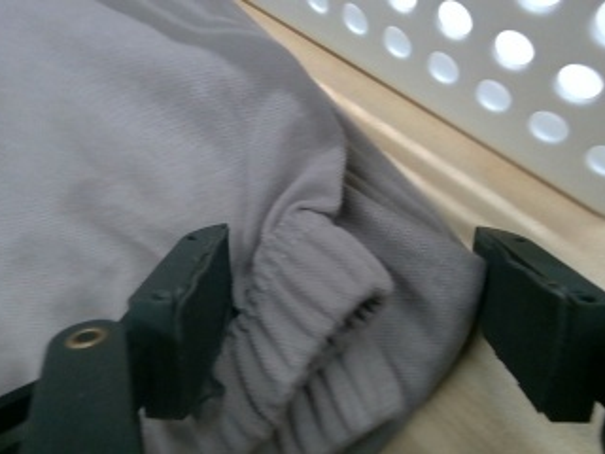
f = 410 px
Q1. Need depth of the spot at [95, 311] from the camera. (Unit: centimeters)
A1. 10.0 cm

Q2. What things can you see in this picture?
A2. Grey garment, black gripper fingers, perforated pale panel, light wood-coloured surface

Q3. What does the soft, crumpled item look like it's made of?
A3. Grey knitted fabric

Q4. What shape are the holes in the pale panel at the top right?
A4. The holes are round.

